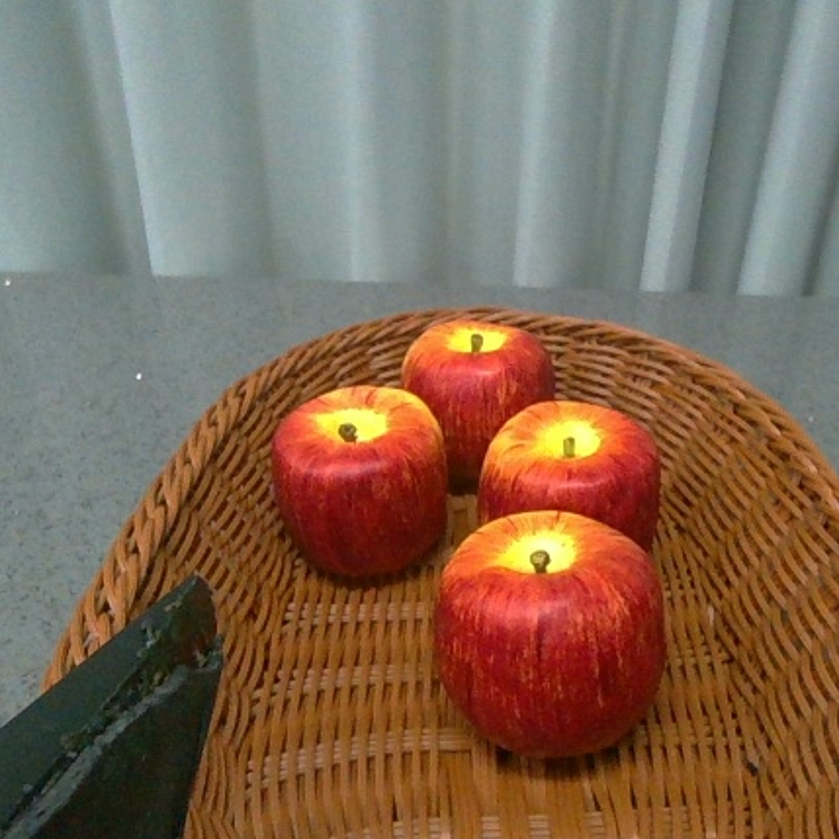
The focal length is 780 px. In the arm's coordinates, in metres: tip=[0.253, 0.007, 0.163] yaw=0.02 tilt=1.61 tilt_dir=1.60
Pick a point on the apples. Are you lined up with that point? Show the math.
Apples: at (552, 624)
Spot straight below the gripper: below the image
Gap right in the image ≈ 0.019 m
Gap up in the image ≈ 0.083 m
Image right, in the arm's axes = (cos(yaw), sin(yaw)) = (cos(0.02), sin(0.02)) = (1.000, 0.020)
Image up, in the arm's axes = (-sin(yaw), cos(yaw)) = (-0.020, 1.000)
Move = gap right × image right + gap up × image up = 0.019 × (1.000, 0.020) + 0.083 × (-0.020, 1.000) = (0.017, 0.083) m
Goal = tip + move = (0.253, 0.007) + (0.017, 0.083) = (0.270, 0.090) m
Length of the move = √(0.017² + 0.083²) = 0.085 m
Lined up (within 0.02 m)? 0.085 ≥ 0.02, so no
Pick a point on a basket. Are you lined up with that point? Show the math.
Basket: at (773, 532)
Spot straight below the gripper: below the image
Gap right in the image ≈ 0.108 m
Gap up in the image ≈ 0.153 m
Image right, in the arm's axes = (cos(yaw), sin(yaw)) = (cos(0.02), sin(0.02)) = (1.000, 0.020)
Image up, in the arm's axes = (-sin(yaw), cos(yaw)) = (-0.020, 1.000)
Move = gap right × image right + gap up × image up = 0.108 × (1.000, 0.020) + 0.153 × (-0.020, 1.000) = (0.105, 0.155) m
Goal = tip + move = (0.253, 0.007) + (0.105, 0.155) = (0.358, 0.162) m
Length of the move = √(0.105² + 0.155²) = 0.187 m
Lined up (within 0.02 m)? 0.187 ≥ 0.02, so no
